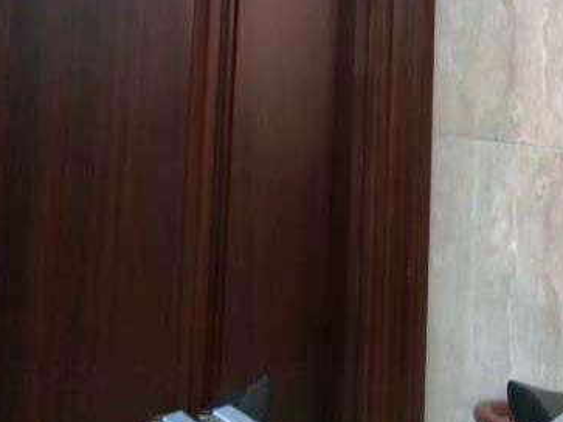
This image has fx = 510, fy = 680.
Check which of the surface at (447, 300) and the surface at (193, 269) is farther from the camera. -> the surface at (193, 269)
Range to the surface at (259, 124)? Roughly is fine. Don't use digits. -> twenty-two inches
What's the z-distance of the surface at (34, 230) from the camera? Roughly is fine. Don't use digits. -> twenty-two inches
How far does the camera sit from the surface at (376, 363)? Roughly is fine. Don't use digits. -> eighteen inches
